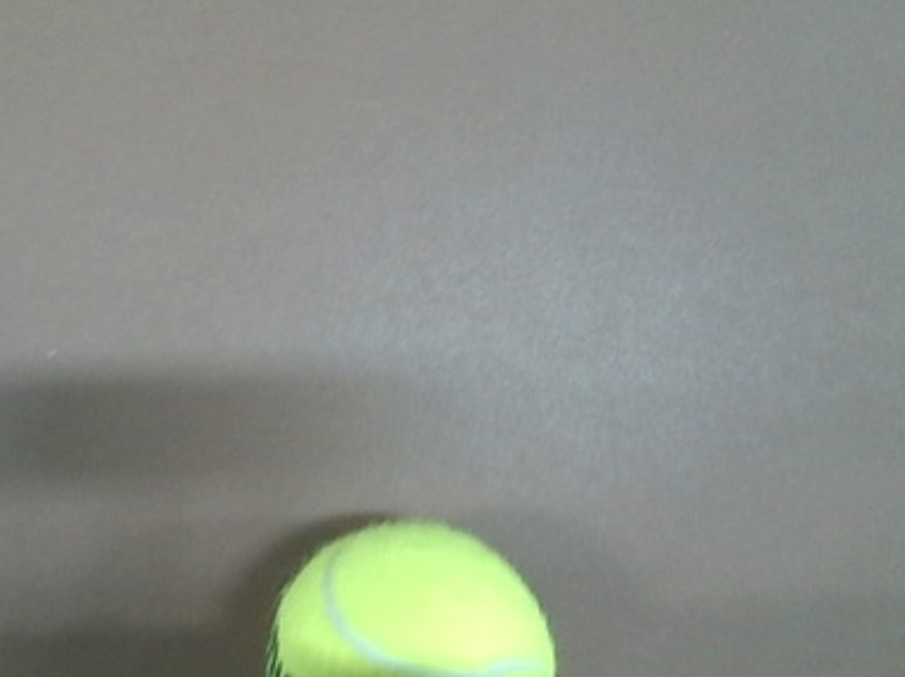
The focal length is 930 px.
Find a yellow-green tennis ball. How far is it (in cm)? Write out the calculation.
Location: (410, 663)
Edge pixels: (266, 672), (554, 672)
Span in pixels = 554 − 266 = 288 px
Physical span ≈ 6.5 cm
Depth = focal length × physical span / span in pixels = 930 × 6.5 / 288 = 21.0 cm
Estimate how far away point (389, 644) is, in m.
0.198
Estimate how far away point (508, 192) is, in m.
0.247
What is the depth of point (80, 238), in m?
0.247
